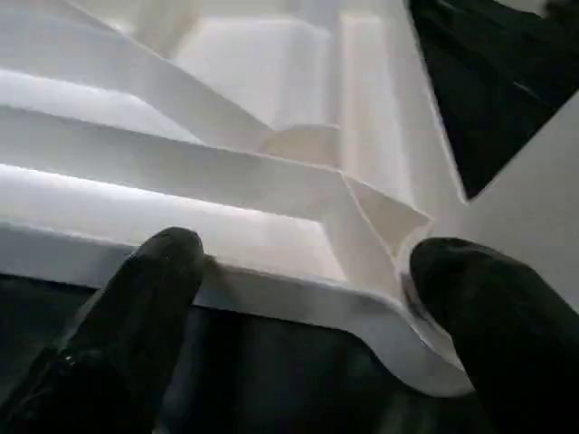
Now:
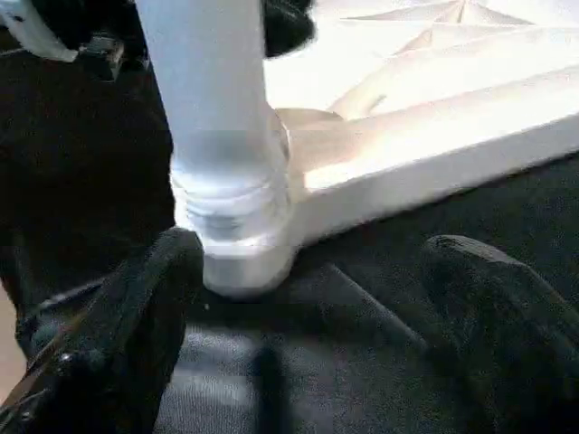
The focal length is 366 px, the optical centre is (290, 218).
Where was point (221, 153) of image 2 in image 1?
out of view
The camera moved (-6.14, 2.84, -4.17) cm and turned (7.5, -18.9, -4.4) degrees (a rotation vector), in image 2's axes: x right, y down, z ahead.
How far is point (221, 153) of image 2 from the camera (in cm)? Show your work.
Same point in image 1: out of view, so can't triangulate
Depth by eye: about 12.5 cm
